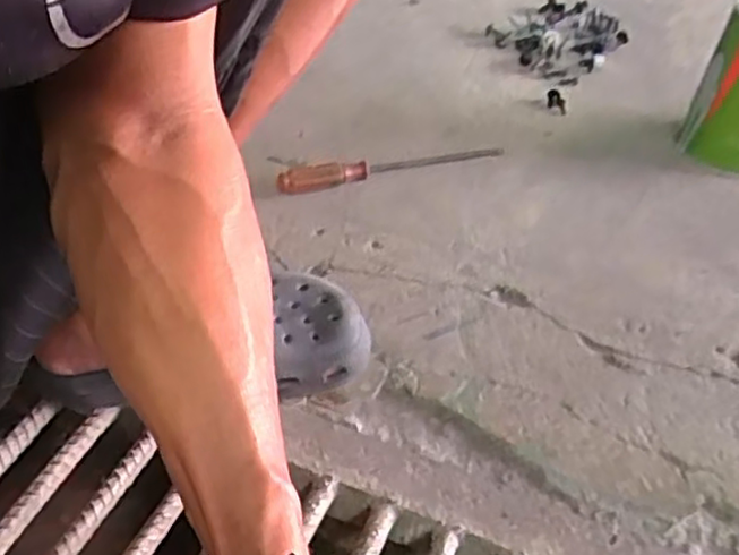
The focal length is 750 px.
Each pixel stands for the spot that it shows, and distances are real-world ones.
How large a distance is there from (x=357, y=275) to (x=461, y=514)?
24.5 cm

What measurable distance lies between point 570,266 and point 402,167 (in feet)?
0.66

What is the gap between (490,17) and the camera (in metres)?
1.11

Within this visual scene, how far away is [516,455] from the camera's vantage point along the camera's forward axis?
570 mm

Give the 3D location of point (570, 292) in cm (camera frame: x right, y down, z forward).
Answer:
(16.7, 1.8, 68.2)

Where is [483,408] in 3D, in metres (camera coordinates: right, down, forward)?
(0.087, 0.104, 0.596)

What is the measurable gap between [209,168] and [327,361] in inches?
10.87

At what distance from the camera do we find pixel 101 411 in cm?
57.5

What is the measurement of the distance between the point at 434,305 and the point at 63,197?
1.280ft

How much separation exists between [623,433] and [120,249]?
1.381 ft

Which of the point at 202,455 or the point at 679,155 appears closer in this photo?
the point at 202,455

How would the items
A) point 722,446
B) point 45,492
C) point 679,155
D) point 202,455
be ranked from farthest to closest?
point 679,155
point 722,446
point 45,492
point 202,455

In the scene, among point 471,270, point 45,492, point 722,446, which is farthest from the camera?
point 471,270

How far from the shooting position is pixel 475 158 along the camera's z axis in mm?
841

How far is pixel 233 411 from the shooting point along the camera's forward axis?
1.009 feet

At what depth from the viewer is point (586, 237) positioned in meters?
0.74

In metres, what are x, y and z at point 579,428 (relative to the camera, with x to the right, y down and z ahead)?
(0.157, 0.117, 0.587)

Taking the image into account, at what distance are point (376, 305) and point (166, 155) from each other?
1.171ft

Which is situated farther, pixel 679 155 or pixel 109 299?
pixel 679 155

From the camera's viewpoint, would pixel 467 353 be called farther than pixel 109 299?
Yes

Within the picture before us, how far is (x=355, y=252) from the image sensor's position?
70.8 cm

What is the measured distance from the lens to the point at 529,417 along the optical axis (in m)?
0.59

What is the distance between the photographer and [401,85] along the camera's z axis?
949mm
